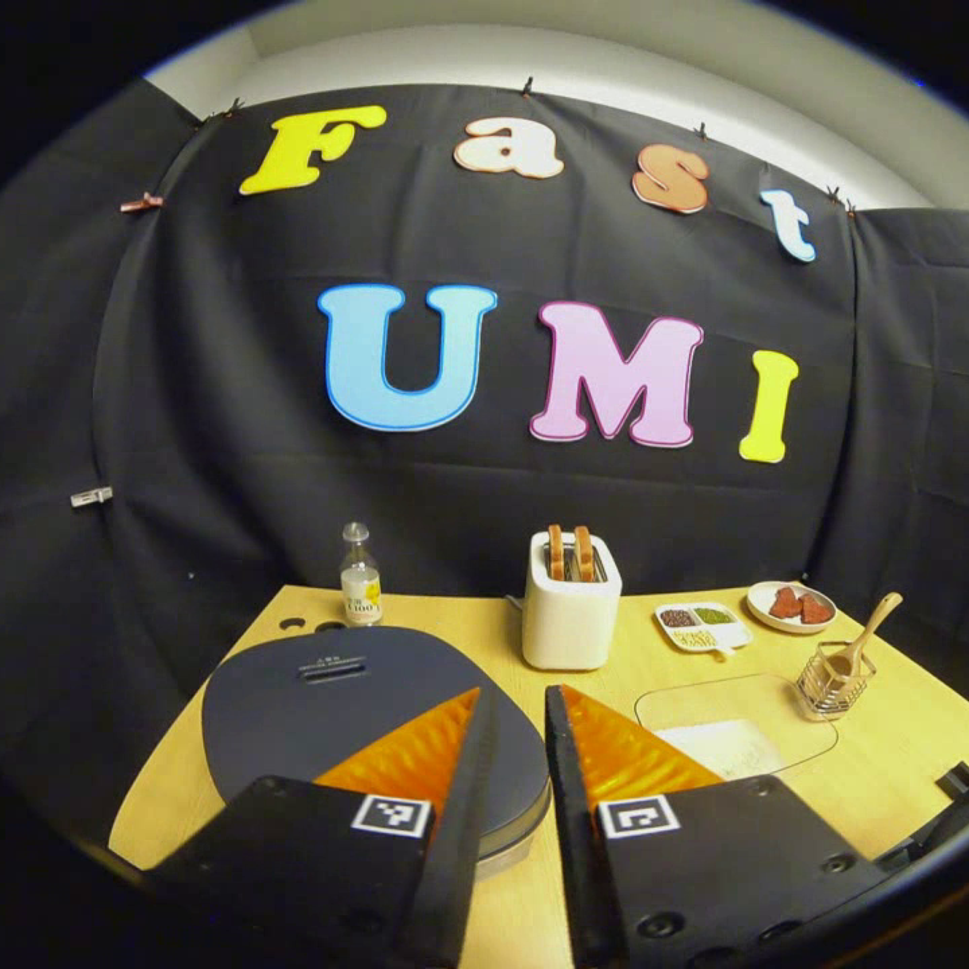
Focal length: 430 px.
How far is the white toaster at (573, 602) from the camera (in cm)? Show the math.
Real span ~ 12.7 cm
Opposite edges: (525, 599), (617, 606)
Apparent span = sqrt((617 - 525)**2 + (606 - 599)**2) = 92 px
Distance from the camera = focal length * real span / apparent span = 430 * 12.7 / 92 = 59.4 cm
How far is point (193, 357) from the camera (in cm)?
63.7
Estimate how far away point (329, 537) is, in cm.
77.9
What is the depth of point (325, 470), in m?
0.754
